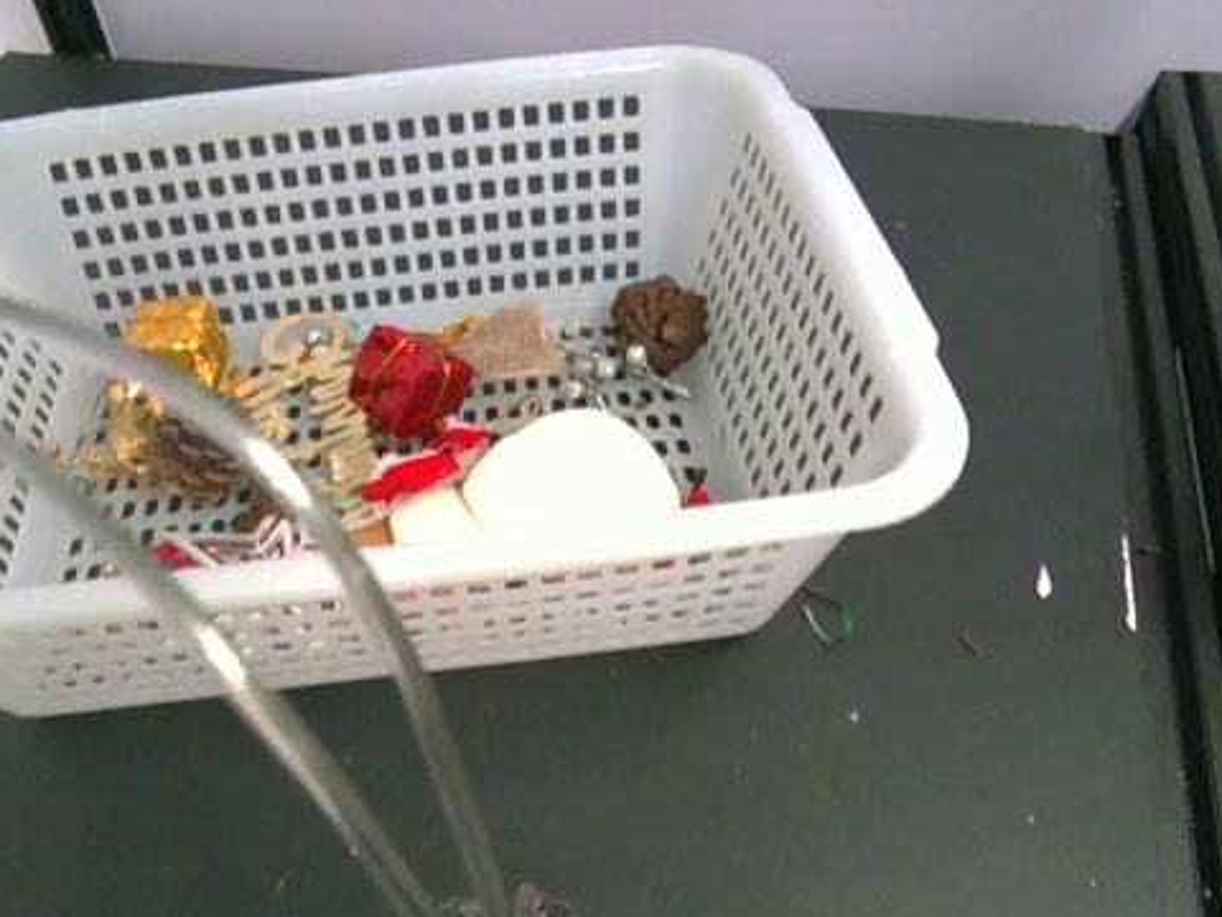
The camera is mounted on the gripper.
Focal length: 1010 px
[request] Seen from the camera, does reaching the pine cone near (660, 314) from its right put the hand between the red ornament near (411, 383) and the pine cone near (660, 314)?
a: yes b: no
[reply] b
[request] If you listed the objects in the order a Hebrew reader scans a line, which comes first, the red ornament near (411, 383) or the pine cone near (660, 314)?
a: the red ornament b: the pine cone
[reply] b
